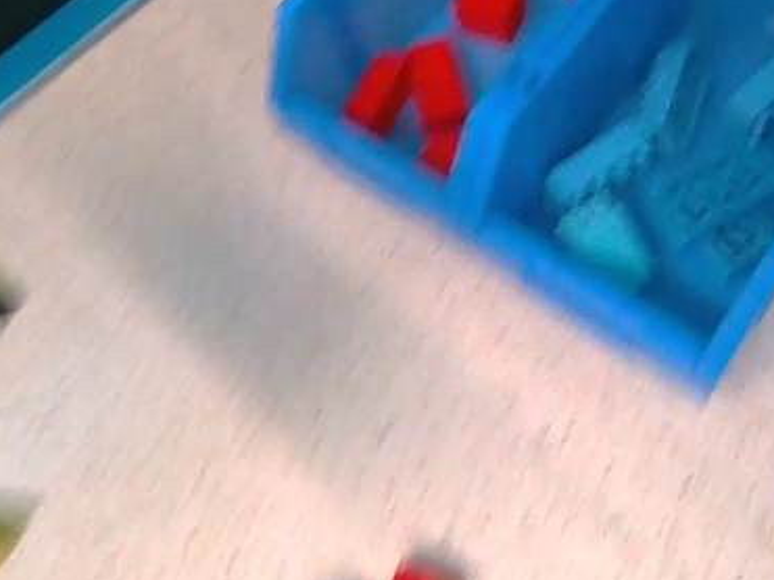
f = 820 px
Q: Report the distance the small red brick at 376,99 lies ahead of the fingertips along the gripper's heading.
A: approximately 43.5 cm
